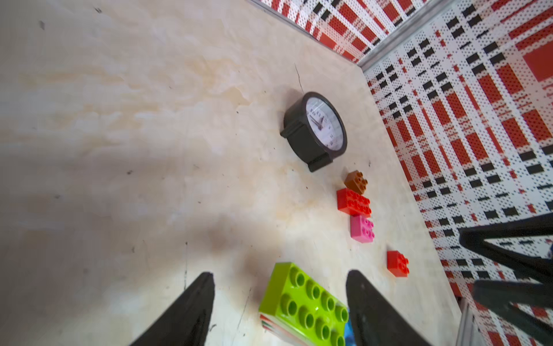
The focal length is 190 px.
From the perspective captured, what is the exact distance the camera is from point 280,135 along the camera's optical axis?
28.5 cm

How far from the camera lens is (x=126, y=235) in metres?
0.143

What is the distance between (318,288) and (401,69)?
0.719 m

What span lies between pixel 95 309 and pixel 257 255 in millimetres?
123

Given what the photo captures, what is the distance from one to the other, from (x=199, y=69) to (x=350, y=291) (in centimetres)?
25.5

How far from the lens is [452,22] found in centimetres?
52.8

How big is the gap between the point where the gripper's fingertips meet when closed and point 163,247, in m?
0.110

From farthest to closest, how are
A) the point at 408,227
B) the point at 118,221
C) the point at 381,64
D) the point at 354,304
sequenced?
the point at 381,64
the point at 408,227
the point at 118,221
the point at 354,304

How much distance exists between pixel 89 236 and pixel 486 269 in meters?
0.806

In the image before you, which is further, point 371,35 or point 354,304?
point 371,35

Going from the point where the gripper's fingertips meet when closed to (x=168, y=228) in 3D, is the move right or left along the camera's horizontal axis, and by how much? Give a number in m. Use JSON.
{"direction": "left", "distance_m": 0.092}

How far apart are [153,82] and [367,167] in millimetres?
405

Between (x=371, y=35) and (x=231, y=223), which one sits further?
(x=371, y=35)

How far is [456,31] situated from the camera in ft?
1.716

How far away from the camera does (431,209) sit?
59.3cm

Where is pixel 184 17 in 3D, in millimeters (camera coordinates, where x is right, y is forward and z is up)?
(-120, 245, 181)

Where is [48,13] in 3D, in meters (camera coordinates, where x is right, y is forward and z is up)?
(-0.187, 0.158, 0.120)

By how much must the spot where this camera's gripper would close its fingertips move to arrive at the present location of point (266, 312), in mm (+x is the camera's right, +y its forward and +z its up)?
(-8, 26, -32)

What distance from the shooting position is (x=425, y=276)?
43.0cm

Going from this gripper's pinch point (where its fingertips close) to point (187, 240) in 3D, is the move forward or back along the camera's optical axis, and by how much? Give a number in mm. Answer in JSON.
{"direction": "forward", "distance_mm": 72}

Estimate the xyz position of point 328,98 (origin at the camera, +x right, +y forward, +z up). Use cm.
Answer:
(10.7, 42.2, 14.7)

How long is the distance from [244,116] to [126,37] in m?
0.135

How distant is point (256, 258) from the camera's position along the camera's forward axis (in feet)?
0.658

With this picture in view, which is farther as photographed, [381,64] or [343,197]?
[381,64]

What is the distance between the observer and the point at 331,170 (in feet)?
1.107

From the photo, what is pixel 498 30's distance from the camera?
468mm

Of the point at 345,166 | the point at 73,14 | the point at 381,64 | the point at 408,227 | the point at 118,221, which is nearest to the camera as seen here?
the point at 118,221
